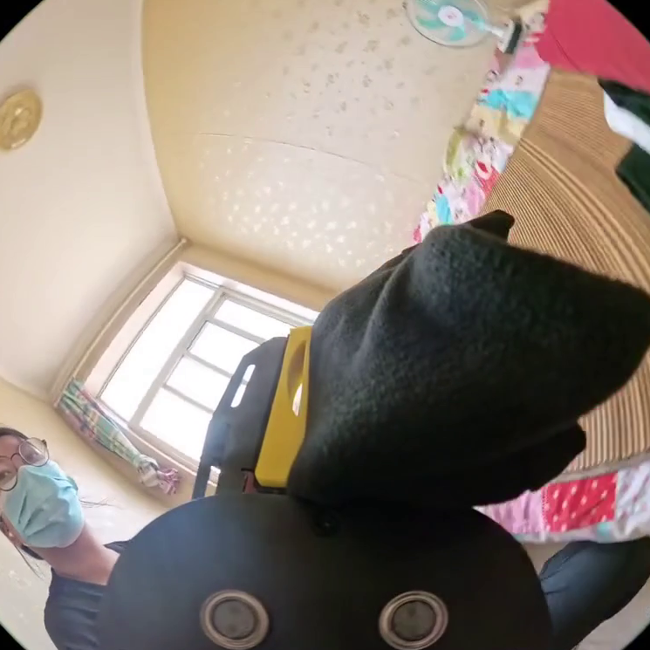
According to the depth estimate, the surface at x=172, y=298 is 8.5 ft from the camera.
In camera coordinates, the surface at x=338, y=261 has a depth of 7.3 ft.
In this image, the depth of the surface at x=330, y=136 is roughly 4.4 ft.
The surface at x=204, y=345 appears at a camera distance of 7.7 ft.
